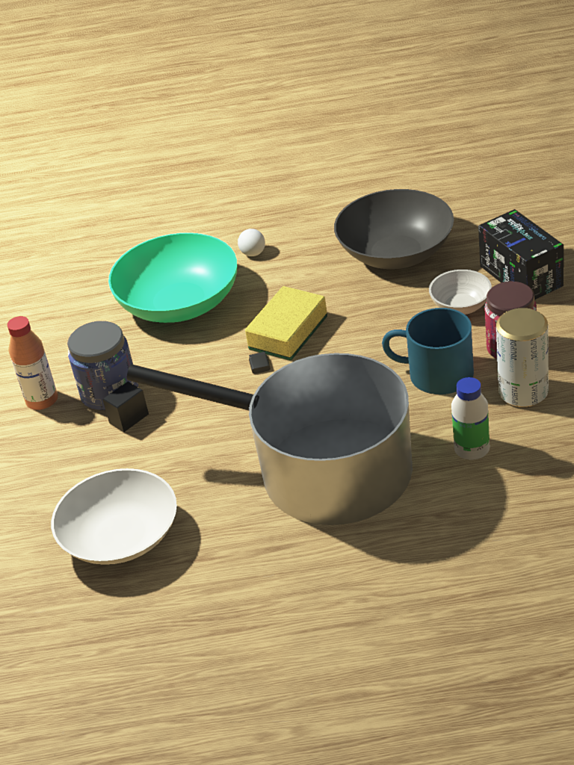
The can at (522, 357) sits 6 ft from the camera.
Of the bowl at (173, 276) and the bottle at (470, 420), the one nearer the lens is the bottle.
Between the surface at (305, 371) and the surface at (251, 755), the more distant from the lens is the surface at (305, 371).
Of the surface at (444, 337) and the surface at (137, 147), the one nearer the lens is the surface at (444, 337).
Straight-line distance, the surface at (251, 755) to the surface at (483, 295): 3 ft.
Checking the surface at (530, 13) against the surface at (483, 295), the farther from the camera turns out to be the surface at (530, 13).
From the viewpoint of this photo, the surface at (573, 527) is 6 ft away.
The 3D distance between the can at (522, 357) and the bowl at (173, 276) comes to 2 ft.
